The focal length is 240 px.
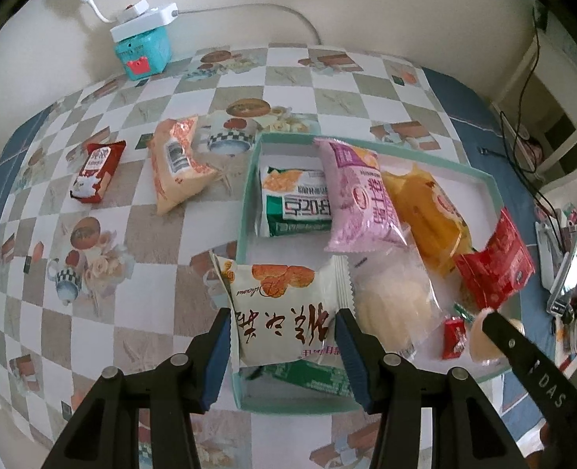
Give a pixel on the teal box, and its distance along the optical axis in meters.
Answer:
[249, 186], 0.190 meters

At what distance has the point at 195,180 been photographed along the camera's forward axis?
0.190 metres

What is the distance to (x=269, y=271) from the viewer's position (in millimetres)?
119

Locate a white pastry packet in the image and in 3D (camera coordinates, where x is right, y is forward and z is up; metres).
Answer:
(283, 312), at (-0.002, 0.114, -0.038)

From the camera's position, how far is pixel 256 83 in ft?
0.930

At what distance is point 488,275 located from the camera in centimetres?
15.1

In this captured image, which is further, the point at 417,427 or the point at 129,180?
the point at 129,180

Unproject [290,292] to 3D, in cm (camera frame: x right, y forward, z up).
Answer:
(0.1, 11.6, -2.8)

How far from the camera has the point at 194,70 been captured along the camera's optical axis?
0.300 m

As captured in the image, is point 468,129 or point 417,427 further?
point 468,129

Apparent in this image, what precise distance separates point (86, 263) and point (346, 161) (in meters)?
0.265

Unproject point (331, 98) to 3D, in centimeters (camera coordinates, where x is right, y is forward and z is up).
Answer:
(5.7, 27.6, 17.8)

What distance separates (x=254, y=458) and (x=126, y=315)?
0.555ft

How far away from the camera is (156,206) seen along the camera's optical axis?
0.211 m

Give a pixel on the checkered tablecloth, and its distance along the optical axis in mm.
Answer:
(87, 297), 174 mm

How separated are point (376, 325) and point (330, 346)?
5.5cm

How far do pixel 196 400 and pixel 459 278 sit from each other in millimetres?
243

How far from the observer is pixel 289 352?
0.371 feet

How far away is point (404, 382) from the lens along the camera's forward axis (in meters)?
0.059
